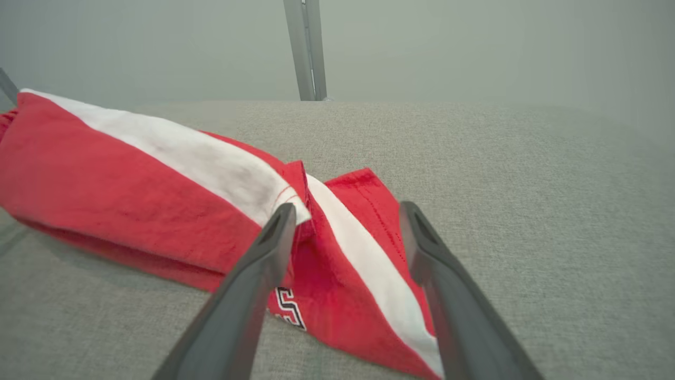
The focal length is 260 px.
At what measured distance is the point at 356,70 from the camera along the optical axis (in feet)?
2.057

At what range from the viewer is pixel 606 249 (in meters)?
0.160

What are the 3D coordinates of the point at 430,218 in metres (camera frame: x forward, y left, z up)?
(0.184, -0.066, -0.021)

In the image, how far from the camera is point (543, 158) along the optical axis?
232mm

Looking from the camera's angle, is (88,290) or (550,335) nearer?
(550,335)

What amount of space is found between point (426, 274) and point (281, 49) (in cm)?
66.3

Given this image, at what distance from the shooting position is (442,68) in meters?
0.588

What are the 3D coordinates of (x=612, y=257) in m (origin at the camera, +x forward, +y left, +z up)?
(0.155, -0.172, -0.043)

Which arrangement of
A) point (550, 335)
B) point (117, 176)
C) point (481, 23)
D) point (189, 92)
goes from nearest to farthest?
point (550, 335) < point (117, 176) < point (481, 23) < point (189, 92)

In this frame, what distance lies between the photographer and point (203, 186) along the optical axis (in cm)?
14.0

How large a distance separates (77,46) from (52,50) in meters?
0.100

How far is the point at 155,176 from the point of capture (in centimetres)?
14.6

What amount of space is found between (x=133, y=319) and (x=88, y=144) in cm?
11.0

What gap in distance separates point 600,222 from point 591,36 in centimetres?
56.8

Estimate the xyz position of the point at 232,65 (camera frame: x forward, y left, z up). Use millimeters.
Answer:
(654, 265, 312)

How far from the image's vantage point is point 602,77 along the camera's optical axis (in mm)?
539

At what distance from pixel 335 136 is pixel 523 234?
18.4cm

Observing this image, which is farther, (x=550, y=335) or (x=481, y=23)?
(x=481, y=23)

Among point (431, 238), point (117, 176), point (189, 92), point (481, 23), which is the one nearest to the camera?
point (431, 238)

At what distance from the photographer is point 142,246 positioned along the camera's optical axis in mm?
145

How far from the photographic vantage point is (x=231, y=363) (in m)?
0.055

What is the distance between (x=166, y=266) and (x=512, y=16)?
693mm

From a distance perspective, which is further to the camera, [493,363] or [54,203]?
[54,203]
